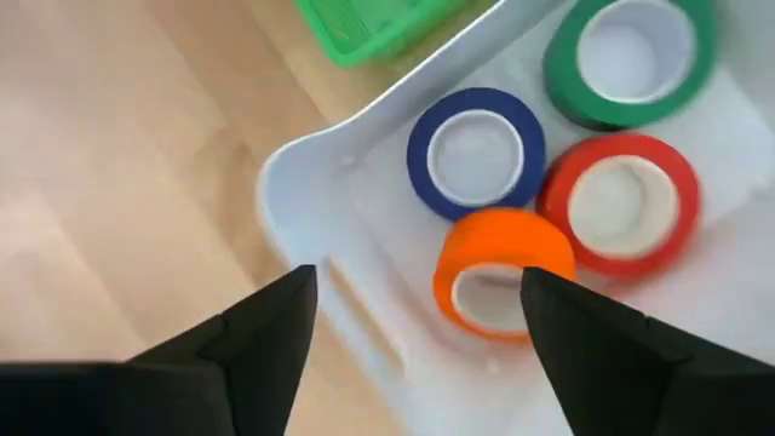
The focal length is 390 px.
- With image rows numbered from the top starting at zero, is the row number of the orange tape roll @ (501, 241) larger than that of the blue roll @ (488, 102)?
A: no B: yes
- B: yes
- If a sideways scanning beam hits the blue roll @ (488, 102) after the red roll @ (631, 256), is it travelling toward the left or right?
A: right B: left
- B: left
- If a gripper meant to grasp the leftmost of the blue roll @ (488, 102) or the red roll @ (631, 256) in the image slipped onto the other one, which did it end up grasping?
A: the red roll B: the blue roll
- A: the red roll
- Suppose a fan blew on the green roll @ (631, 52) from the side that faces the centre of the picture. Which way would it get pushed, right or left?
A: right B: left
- A: right
